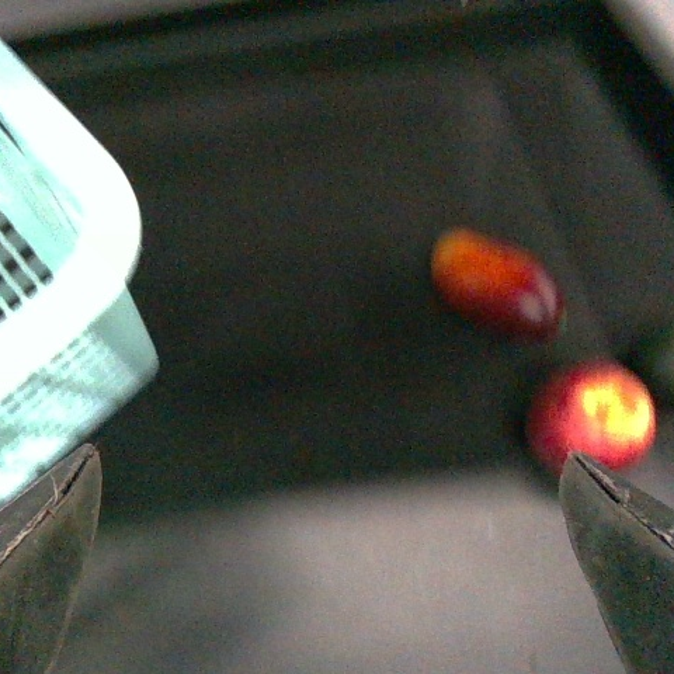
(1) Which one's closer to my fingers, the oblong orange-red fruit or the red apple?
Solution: The hand is nearer to either the oblong orange-red fruit or the red apple, and that one is the red apple.
